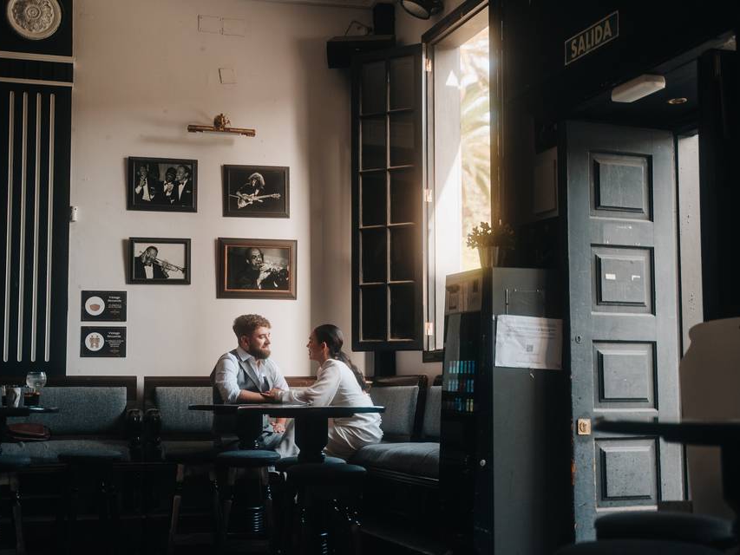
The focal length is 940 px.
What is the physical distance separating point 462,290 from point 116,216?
339cm

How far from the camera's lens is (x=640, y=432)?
2.08 m

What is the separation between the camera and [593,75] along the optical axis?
4391mm

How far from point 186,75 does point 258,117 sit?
66 centimetres

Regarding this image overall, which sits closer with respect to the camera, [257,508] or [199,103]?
[257,508]

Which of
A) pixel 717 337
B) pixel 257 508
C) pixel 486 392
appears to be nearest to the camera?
pixel 717 337

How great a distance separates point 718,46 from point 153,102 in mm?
4743

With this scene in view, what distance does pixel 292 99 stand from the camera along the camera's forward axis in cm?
761

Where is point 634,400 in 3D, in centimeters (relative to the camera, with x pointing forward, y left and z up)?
(474, -133, -62)

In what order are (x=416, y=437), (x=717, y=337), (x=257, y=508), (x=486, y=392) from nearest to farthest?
(x=717, y=337) → (x=486, y=392) → (x=257, y=508) → (x=416, y=437)

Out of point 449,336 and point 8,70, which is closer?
point 449,336

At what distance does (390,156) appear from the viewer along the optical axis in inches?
276

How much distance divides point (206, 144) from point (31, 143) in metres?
1.30

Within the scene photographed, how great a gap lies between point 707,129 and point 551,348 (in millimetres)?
1406

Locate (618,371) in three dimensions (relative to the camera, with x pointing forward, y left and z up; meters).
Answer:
(4.75, -1.26, -0.48)

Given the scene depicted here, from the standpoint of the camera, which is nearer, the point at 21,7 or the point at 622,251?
the point at 622,251

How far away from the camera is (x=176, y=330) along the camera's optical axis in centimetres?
716

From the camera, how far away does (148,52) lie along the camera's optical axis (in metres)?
7.36

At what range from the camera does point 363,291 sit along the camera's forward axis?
707 cm

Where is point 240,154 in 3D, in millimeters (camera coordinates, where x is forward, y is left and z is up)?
(7422, 1024, 972)

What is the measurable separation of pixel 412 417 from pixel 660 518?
13.6 ft

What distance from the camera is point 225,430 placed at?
20.9 feet

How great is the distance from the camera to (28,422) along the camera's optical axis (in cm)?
658
